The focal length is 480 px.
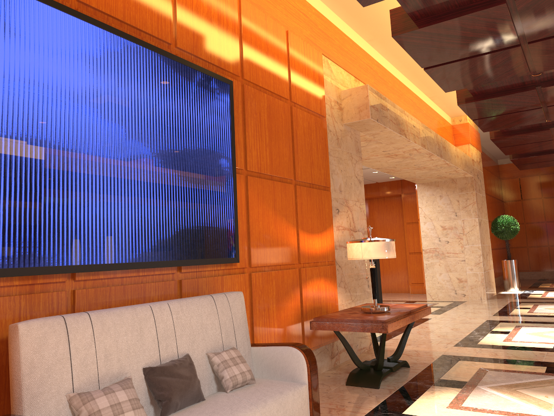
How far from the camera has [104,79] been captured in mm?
2808

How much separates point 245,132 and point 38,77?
1.86m

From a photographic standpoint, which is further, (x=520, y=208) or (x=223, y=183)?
(x=520, y=208)

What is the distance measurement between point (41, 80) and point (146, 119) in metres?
0.71

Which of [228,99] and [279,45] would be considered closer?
[228,99]

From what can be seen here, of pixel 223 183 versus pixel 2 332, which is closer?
pixel 2 332

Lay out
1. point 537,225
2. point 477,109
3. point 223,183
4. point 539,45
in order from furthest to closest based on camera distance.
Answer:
point 537,225, point 477,109, point 539,45, point 223,183

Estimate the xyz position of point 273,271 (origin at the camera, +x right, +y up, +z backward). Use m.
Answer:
(-0.03, -0.72, -4.18)

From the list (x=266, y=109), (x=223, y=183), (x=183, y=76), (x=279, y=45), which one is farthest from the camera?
(x=279, y=45)

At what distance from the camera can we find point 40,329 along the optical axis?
211 cm

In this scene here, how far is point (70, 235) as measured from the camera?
2507 millimetres

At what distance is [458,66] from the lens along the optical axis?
5.68 meters

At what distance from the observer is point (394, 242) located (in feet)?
14.6

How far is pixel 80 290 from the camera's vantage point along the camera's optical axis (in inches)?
101

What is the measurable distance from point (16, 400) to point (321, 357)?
3278 millimetres

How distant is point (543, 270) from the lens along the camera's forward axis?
52.3 ft

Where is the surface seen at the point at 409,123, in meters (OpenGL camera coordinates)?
(1.94, 0.96, -7.05)

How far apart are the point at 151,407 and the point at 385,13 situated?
541cm

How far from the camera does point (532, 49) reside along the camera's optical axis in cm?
528

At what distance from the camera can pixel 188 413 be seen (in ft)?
7.95

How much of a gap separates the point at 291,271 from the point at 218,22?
2.26 meters

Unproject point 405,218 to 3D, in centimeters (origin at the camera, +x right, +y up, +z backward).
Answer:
(347, -79, -1296)

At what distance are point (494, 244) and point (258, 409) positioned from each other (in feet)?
43.4
